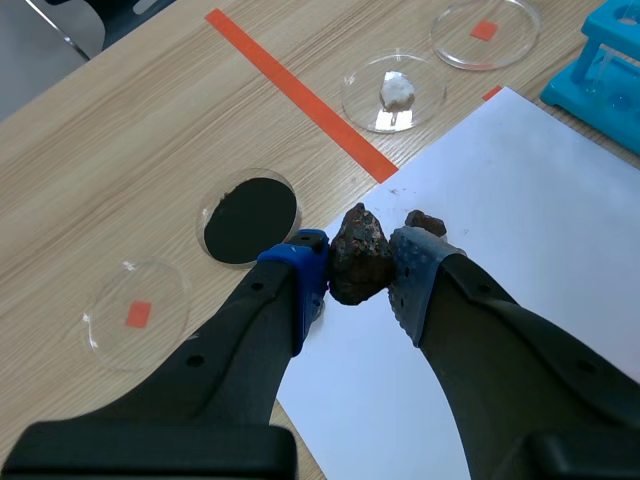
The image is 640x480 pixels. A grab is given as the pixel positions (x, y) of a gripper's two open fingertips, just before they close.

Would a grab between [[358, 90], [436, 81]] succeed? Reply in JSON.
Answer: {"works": true}

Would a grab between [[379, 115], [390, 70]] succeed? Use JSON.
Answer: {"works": true}

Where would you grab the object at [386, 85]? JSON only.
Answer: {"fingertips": [[368, 95], [425, 88]]}

